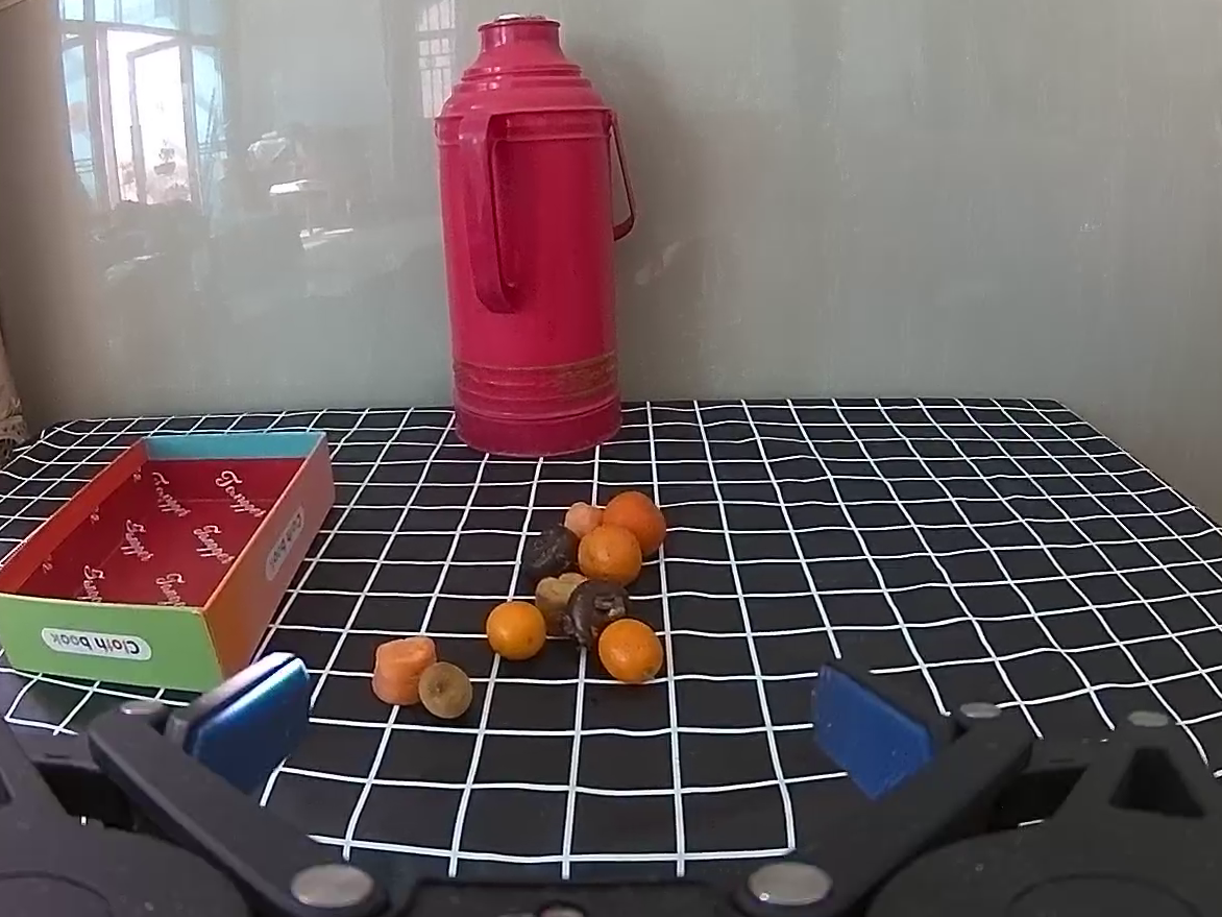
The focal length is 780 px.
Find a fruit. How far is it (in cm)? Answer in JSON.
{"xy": [632, 649], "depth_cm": 37.2}
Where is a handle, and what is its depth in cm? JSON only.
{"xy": [492, 287], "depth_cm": 56.0}
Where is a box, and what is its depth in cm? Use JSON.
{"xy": [156, 579], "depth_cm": 46.9}
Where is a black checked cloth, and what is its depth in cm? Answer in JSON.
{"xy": [974, 551], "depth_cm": 47.0}
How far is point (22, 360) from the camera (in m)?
0.774
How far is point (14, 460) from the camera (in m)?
0.670
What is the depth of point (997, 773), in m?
0.070
